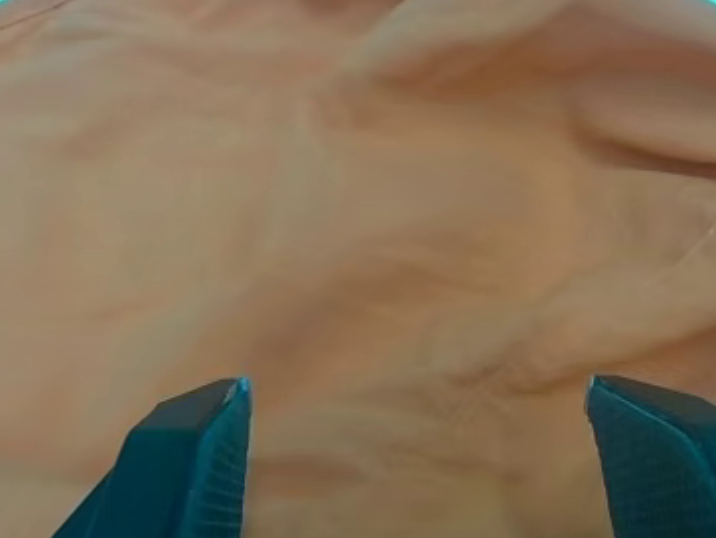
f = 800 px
<question>Compute the depth of the surface at (163, 462) in camera coordinates. Use meters. Format: JSON</question>
<answer>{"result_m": 0.073}</answer>
<question>Check if the surface at (293, 432) is closer to camera than the surface at (482, 45). Format: JSON</question>
<answer>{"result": true}</answer>
<question>Camera-to-surface at (644, 209) range? Use meters. Format: JSON</question>
<answer>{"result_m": 0.140}</answer>
<question>depth of the surface at (594, 47)
Use meters. Format: JSON</question>
<answer>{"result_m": 0.147}</answer>
<question>Checking: how far is the surface at (424, 89) from my camera right now? Use meters. Format: JSON</question>
<answer>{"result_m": 0.155}</answer>
